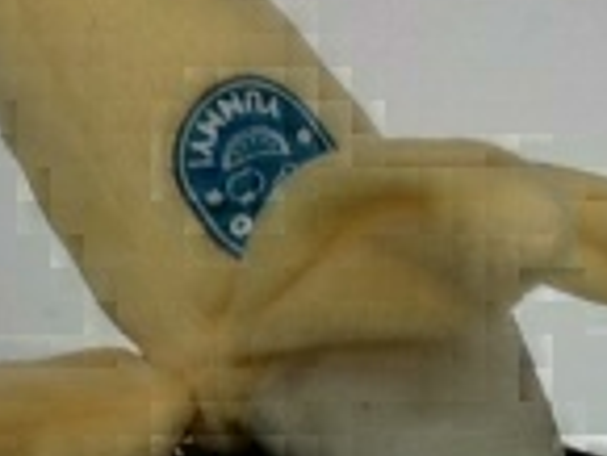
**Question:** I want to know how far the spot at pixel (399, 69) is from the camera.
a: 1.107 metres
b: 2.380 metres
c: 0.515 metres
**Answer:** c

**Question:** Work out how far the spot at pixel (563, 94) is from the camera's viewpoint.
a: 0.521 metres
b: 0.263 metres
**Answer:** a

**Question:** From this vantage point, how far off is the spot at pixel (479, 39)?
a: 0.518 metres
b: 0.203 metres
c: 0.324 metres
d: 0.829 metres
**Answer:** a

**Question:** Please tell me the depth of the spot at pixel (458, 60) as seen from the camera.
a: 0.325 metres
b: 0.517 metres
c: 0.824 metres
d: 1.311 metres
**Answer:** b

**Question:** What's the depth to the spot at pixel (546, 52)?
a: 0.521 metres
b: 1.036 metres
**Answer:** a

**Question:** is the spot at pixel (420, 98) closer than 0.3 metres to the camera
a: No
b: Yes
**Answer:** a

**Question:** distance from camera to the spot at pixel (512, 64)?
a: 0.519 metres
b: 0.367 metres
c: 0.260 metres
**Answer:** a

